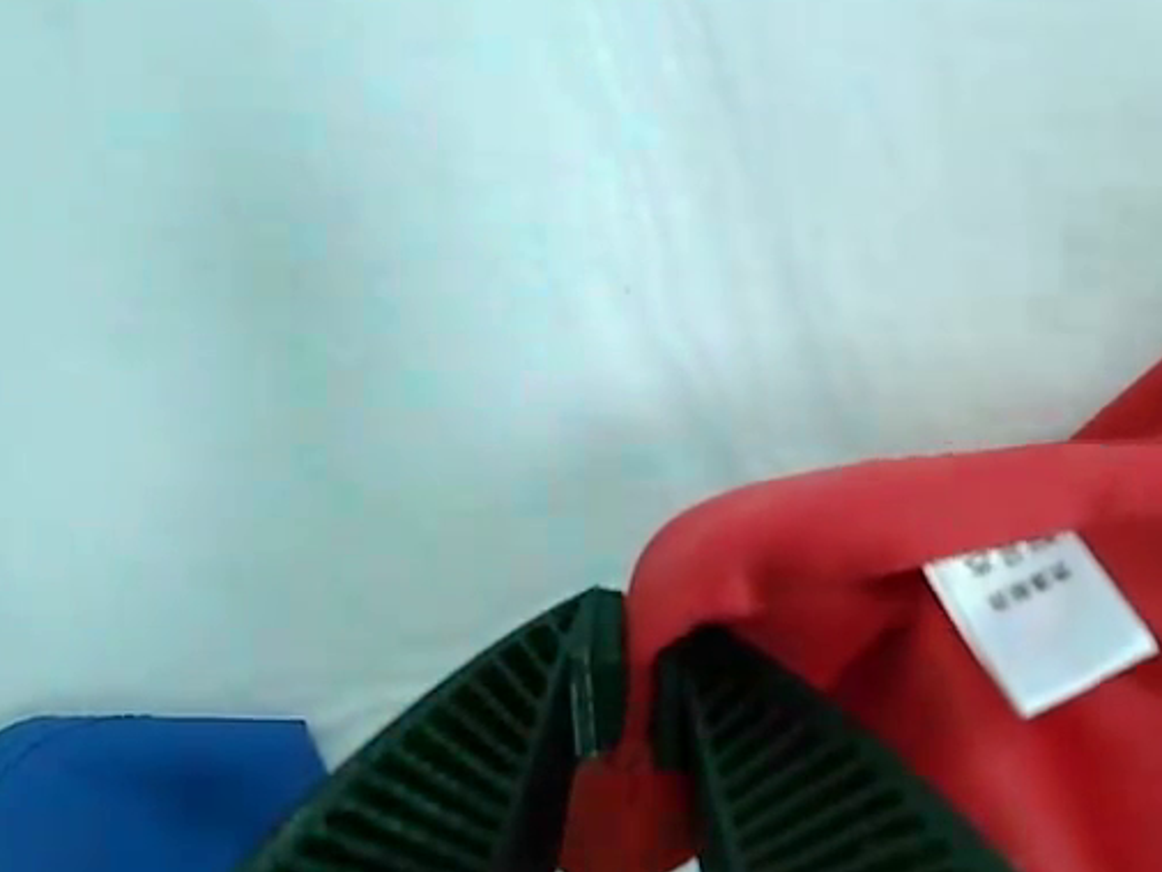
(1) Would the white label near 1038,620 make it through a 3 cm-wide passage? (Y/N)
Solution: Y.
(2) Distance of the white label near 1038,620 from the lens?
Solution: It's about 13.5 cm away.
